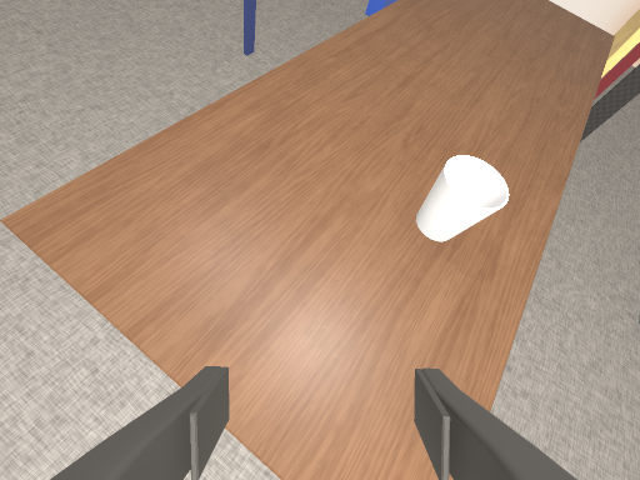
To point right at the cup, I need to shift 150mm right and 80mm up.
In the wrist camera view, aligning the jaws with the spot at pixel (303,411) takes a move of 21mm left and 113mm down.
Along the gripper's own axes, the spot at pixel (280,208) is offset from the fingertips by 60mm left, 85mm up and 289mm forward.
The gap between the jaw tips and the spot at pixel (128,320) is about 261mm.
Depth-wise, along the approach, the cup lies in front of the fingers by 256mm.
